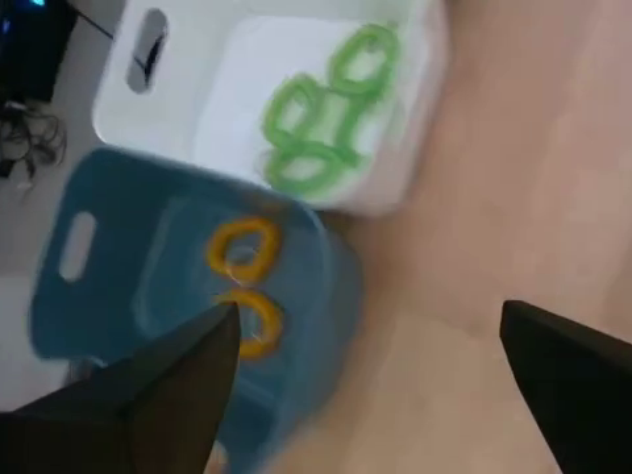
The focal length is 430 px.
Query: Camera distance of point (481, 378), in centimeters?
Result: 21.7 centimeters
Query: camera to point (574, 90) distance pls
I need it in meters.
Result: 0.214 meters
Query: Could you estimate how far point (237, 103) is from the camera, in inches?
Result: 12.4 inches
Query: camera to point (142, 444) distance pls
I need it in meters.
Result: 0.063 meters
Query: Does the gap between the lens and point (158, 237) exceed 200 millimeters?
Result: yes
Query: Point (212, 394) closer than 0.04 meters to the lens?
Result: no
